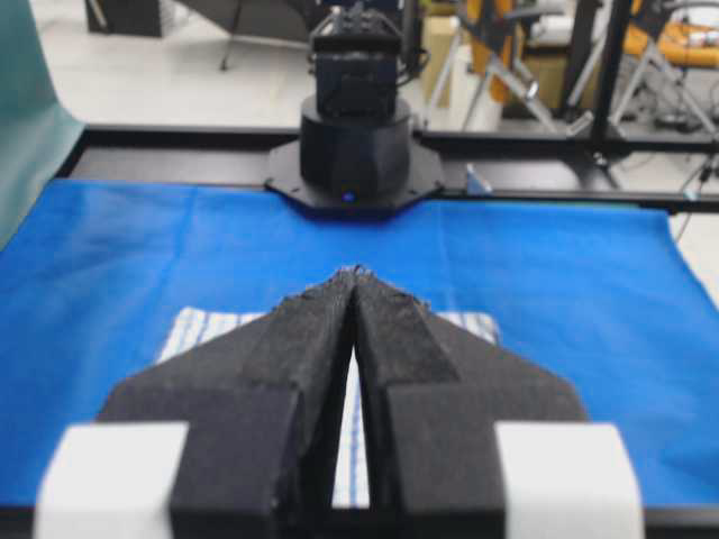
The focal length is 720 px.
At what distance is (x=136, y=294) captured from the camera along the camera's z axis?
2.066ft

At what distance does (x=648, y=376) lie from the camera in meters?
0.098

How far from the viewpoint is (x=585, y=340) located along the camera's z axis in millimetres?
114

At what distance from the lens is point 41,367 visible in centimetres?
10.2

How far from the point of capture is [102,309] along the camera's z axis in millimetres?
609

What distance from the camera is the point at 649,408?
9.0 centimetres

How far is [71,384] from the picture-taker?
0.098 meters
